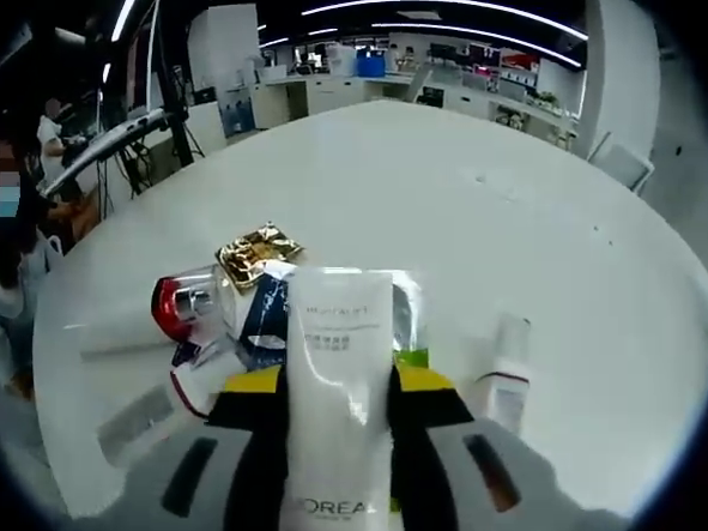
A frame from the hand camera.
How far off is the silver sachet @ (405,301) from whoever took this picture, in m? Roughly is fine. 0.17 m.
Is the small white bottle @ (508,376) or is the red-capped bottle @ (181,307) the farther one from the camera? The red-capped bottle.
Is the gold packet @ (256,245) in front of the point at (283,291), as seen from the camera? No.
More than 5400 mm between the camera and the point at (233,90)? No.
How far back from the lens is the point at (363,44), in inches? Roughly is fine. 142 in.
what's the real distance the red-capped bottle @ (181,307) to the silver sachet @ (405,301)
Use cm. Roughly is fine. 15 cm.
